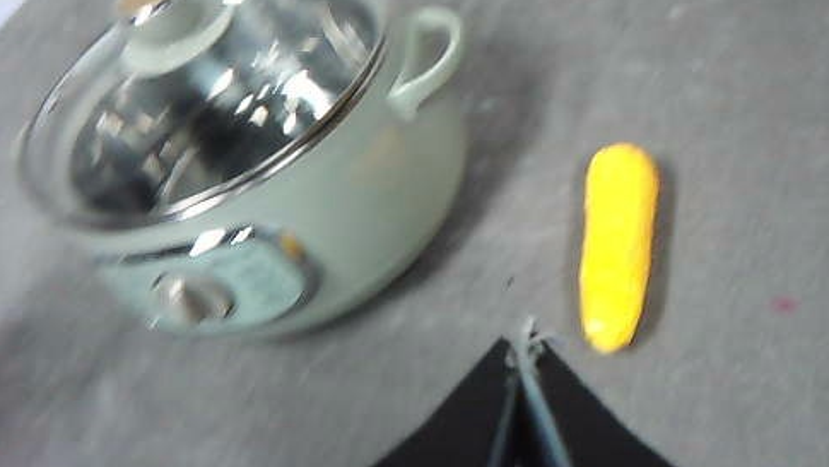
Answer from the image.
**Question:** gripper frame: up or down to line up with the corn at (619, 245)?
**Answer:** down

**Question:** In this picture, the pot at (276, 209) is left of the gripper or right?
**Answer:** left

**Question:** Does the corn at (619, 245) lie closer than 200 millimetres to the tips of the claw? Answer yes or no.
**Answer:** no

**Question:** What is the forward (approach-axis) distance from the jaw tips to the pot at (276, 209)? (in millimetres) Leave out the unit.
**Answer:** 265

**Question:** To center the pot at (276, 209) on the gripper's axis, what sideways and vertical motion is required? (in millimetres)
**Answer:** left: 130, down: 73

